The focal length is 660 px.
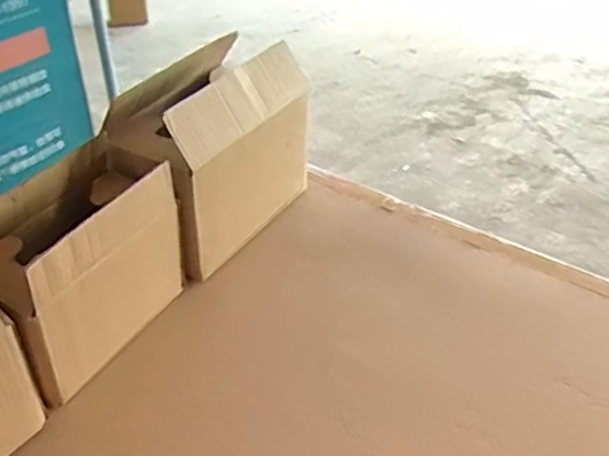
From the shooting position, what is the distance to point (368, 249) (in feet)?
2.685

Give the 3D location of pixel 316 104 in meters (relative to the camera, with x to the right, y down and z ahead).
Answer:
(0.047, -0.495, 2.633)

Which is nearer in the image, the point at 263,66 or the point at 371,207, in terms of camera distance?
the point at 263,66

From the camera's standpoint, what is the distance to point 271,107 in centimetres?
75.1

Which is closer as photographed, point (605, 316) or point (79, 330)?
point (79, 330)

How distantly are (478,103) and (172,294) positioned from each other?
2.158 metres

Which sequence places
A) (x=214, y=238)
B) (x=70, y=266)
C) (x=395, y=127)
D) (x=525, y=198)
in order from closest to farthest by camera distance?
(x=70, y=266)
(x=214, y=238)
(x=525, y=198)
(x=395, y=127)

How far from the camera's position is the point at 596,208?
7.145ft

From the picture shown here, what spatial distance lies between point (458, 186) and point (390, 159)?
0.849 ft

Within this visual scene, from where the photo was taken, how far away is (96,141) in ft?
2.212

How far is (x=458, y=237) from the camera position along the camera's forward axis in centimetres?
83.3

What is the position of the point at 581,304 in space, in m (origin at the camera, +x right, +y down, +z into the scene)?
(0.304, 0.084, 0.753)

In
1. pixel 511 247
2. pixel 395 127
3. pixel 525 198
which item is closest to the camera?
pixel 511 247

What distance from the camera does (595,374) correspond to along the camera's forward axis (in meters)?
0.692

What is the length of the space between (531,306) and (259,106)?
0.374 meters

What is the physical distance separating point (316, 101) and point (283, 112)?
1889 mm

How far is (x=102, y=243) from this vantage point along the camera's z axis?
0.588m

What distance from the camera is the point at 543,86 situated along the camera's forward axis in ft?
9.094

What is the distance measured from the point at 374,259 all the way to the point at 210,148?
0.824ft

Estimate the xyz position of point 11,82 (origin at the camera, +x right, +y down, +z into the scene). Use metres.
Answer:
(-0.421, -0.209, 0.909)

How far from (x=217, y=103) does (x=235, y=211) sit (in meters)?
0.133

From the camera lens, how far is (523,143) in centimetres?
241.8
